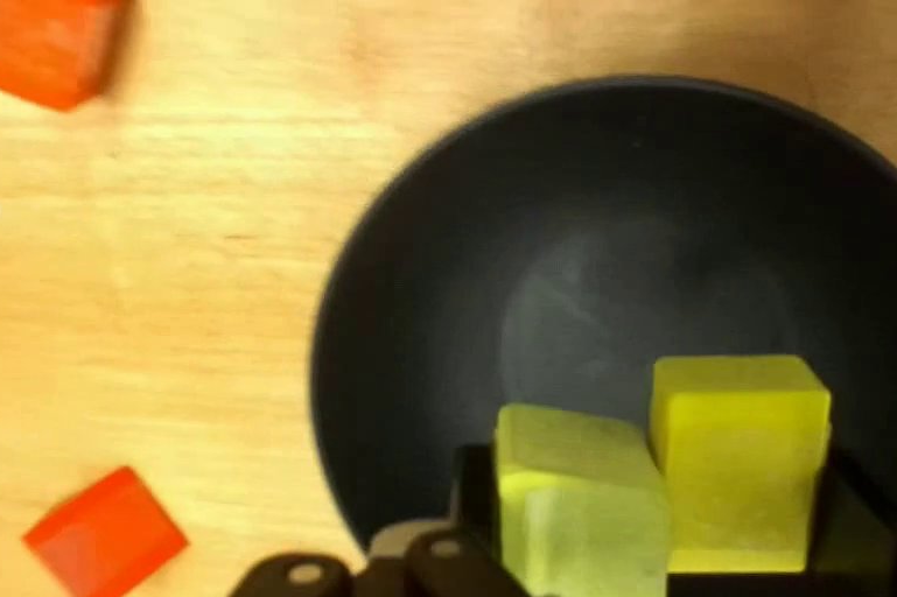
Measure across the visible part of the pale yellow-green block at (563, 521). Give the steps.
Actual span ≈ 2.9 cm
Edge pixels: (500, 521), (670, 521)
Span in pixels = 670 - 500 = 170 px
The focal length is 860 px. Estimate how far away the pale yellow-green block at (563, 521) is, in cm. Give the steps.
Depth = focal length × actual span / span in pixels = 860 × 2.9 / 170 = 14.7 cm
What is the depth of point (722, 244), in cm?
24.6
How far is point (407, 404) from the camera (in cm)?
26.4
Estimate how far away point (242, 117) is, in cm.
26.6
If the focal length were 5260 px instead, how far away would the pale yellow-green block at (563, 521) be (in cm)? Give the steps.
Depth = focal length × actual span / span in pixels = 5260 × 2.9 / 170 = 89.7 cm
